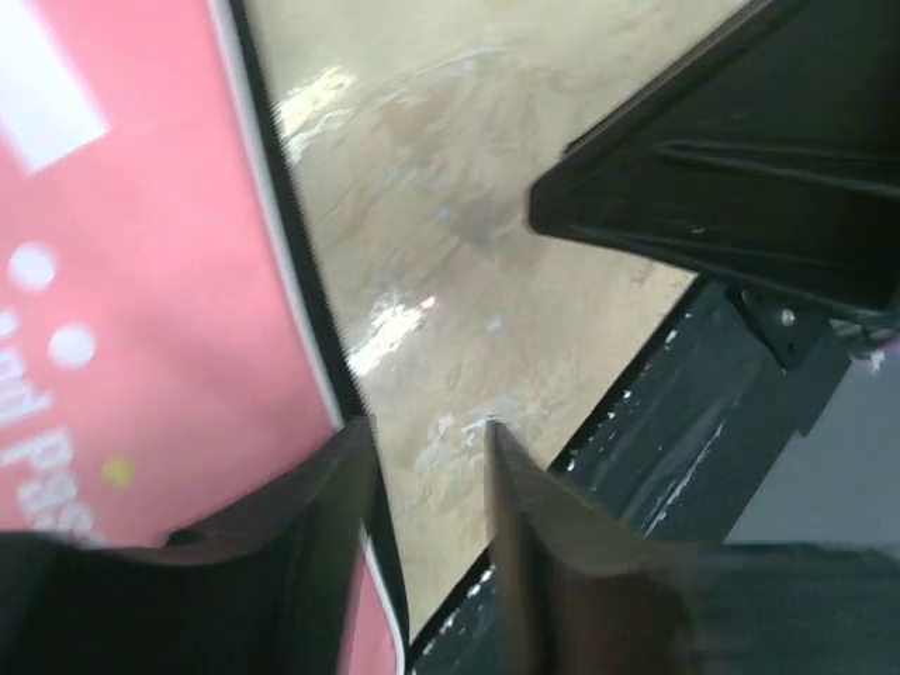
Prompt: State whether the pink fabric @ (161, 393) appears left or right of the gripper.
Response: Left.

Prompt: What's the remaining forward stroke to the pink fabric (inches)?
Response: 0.8 inches.

